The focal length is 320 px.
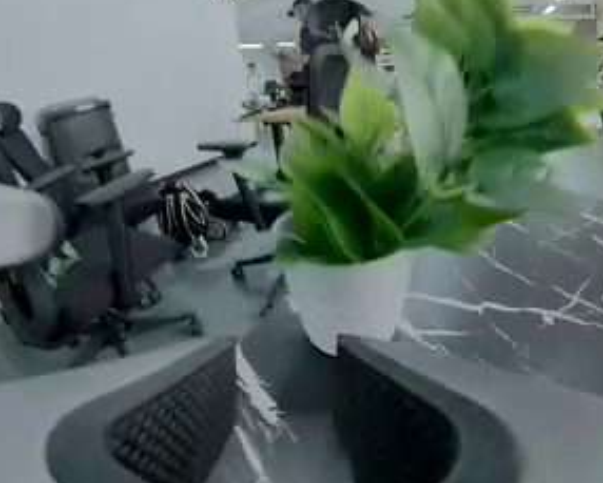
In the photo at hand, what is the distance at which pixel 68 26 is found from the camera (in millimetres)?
1890

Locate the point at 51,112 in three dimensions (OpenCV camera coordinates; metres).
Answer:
(-1.763, -0.839, 1.757)

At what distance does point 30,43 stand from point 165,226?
1.86 metres

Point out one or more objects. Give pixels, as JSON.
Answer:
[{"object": "white pot", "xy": [351, 294]}]

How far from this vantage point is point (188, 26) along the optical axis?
2972 mm

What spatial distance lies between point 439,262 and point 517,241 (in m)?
0.11

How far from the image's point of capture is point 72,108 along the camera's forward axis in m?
1.83

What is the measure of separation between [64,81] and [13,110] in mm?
1205

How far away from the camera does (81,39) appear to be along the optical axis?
79.52 inches

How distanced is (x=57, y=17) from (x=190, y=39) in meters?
1.55

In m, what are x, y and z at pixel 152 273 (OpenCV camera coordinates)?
(-0.518, 0.122, 1.065)

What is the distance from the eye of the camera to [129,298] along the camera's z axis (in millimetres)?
953

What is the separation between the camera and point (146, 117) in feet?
9.18

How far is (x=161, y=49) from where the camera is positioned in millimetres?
2746

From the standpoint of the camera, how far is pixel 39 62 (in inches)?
70.38
